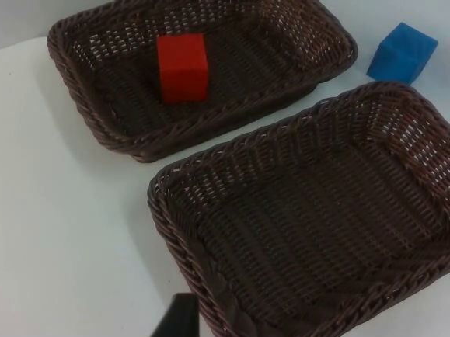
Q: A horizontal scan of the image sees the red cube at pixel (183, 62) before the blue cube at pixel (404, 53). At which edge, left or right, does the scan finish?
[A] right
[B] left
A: A
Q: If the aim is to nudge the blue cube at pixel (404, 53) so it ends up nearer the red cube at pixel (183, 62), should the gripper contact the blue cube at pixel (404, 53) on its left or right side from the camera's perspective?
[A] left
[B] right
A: B
